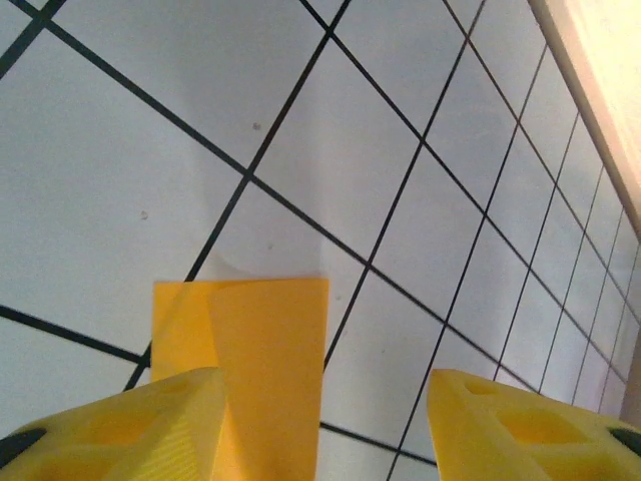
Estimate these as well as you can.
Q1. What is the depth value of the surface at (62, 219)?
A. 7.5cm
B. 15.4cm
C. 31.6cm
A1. B. 15.4cm

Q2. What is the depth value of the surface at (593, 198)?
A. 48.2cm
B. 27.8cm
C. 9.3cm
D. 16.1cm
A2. A. 48.2cm

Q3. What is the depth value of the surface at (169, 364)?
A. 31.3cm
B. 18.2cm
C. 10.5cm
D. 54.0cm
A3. B. 18.2cm

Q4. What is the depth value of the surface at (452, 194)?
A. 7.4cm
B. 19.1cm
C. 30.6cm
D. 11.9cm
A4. C. 30.6cm

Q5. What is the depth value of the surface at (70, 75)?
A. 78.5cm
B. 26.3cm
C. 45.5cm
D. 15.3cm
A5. D. 15.3cm

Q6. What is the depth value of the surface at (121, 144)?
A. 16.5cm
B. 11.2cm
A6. A. 16.5cm

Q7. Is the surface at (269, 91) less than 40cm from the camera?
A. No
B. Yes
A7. B. Yes

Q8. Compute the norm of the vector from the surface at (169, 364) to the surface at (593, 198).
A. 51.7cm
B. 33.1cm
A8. A. 51.7cm

